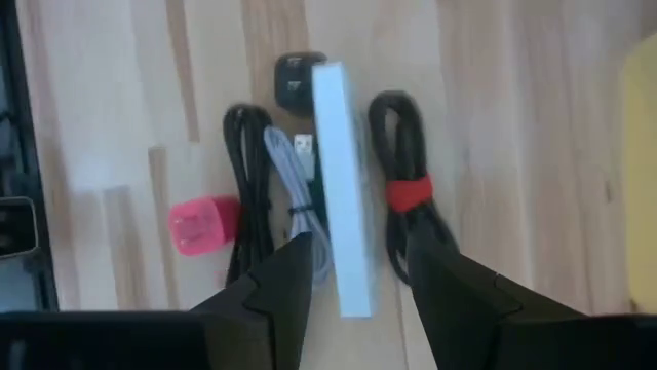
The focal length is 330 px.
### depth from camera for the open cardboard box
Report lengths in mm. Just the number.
no open cardboard box in this image

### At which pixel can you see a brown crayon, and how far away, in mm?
can't see any brown crayon

